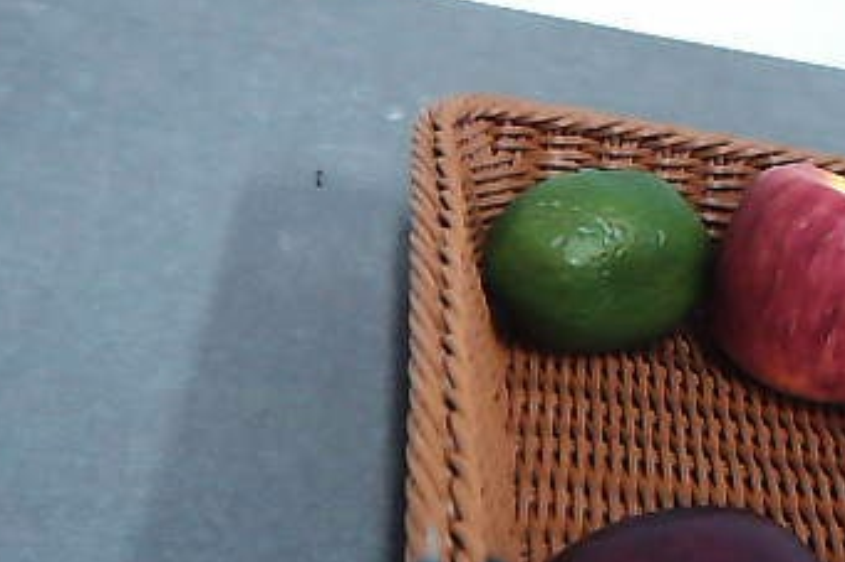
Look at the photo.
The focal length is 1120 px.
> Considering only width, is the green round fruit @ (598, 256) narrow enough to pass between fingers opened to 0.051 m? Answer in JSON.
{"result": false}
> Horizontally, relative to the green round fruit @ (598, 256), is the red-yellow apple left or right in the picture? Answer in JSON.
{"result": "right"}
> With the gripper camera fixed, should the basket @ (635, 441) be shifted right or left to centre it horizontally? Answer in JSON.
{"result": "left"}
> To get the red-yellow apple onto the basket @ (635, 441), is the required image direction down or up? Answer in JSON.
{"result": "down"}
